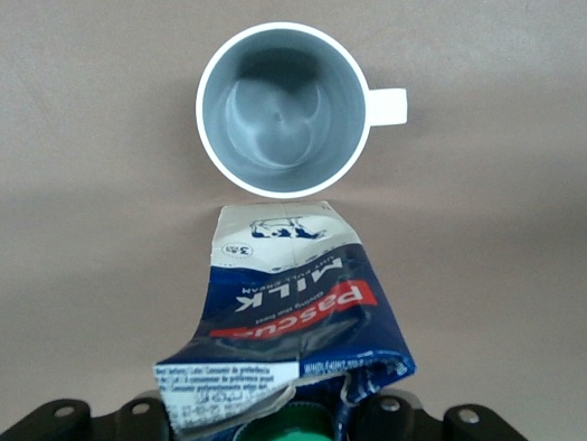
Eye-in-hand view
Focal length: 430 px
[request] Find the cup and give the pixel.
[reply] x=281, y=108
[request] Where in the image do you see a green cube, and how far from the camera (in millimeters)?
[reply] not found
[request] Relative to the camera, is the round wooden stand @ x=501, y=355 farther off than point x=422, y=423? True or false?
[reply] not visible
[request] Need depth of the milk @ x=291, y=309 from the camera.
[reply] roughly 128 mm
